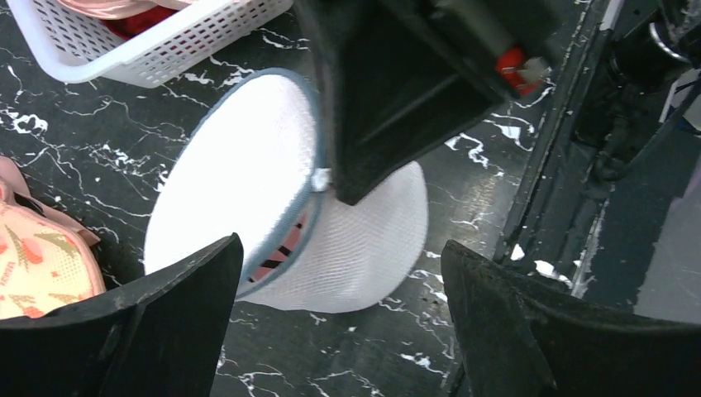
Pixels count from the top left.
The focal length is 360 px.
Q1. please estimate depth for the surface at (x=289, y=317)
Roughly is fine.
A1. About 14 in.

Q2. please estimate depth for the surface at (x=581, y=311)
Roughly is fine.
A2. About 3 in.

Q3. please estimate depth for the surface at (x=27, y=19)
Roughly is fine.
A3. About 12 in.

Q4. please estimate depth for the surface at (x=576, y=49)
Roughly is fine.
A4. About 14 in.

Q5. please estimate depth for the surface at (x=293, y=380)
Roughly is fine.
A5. About 13 in.

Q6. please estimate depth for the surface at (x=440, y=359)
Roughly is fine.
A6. About 13 in.

